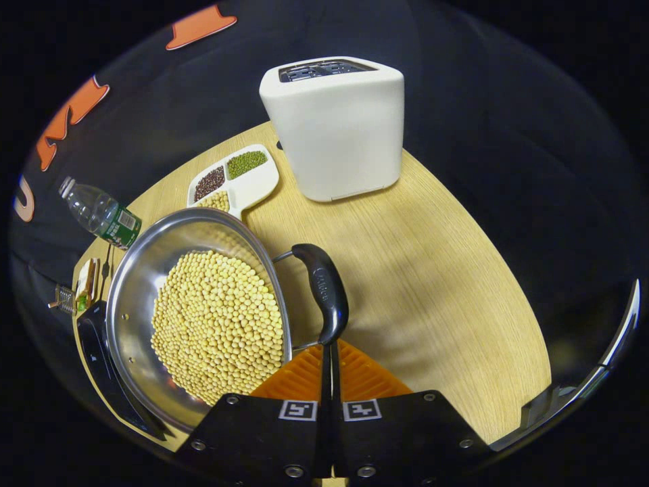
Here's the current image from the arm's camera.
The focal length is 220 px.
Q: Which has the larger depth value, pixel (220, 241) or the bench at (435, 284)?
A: pixel (220, 241)
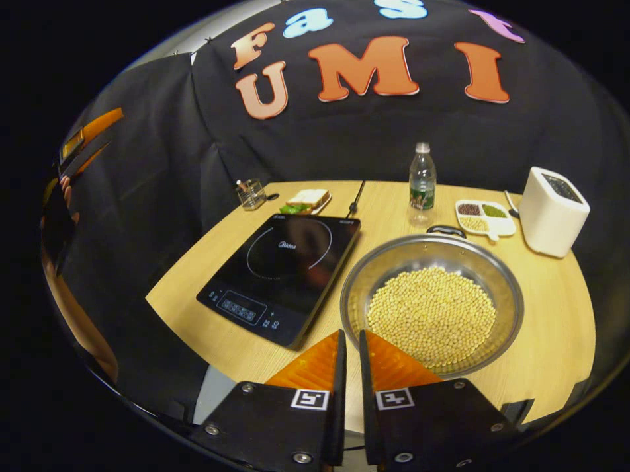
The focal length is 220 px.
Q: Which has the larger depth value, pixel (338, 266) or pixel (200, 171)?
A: pixel (200, 171)
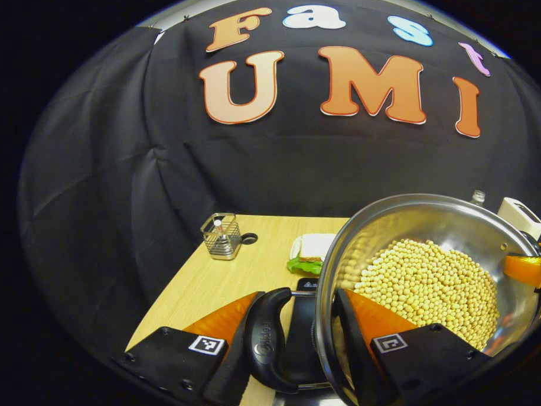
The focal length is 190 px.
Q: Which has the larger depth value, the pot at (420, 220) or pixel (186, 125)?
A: pixel (186, 125)
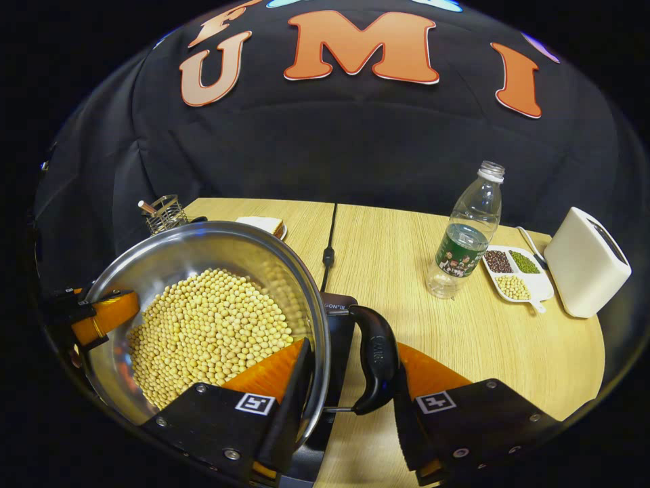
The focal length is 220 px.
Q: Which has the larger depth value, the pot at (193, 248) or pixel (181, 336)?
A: the pot at (193, 248)
